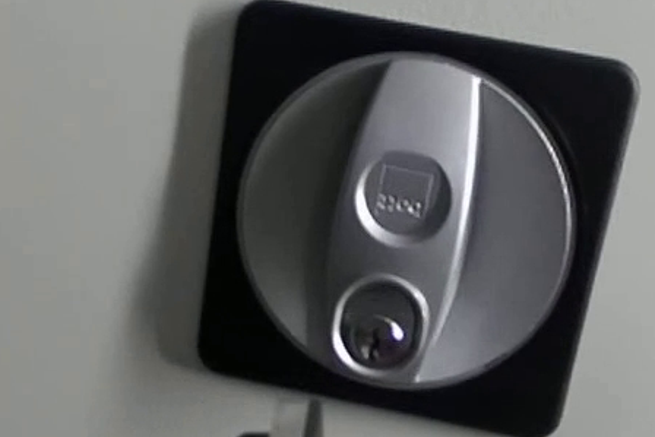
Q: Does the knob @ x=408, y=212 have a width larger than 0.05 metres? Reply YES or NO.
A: YES.
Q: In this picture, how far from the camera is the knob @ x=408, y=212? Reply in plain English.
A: The estimated depth of the knob @ x=408, y=212 from the camera is 0.226 metres.
